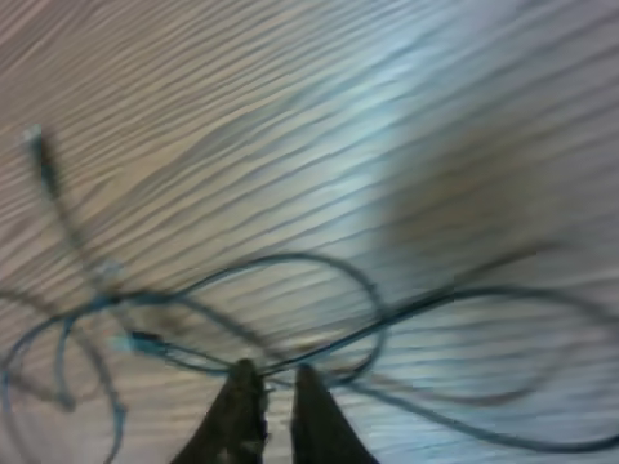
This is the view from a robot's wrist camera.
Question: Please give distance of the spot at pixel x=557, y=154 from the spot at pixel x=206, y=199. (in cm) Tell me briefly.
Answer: The distance is about 16.4cm.

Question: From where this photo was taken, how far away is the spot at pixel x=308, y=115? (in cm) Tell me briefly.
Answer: I'd say 19.7cm.

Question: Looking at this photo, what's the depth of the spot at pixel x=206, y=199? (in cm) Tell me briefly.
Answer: Maybe 22.2cm.

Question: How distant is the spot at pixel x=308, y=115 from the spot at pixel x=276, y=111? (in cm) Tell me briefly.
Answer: My estimate is 1.6cm.

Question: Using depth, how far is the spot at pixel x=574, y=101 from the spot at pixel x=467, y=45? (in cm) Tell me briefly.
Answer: About 4.7cm apart.

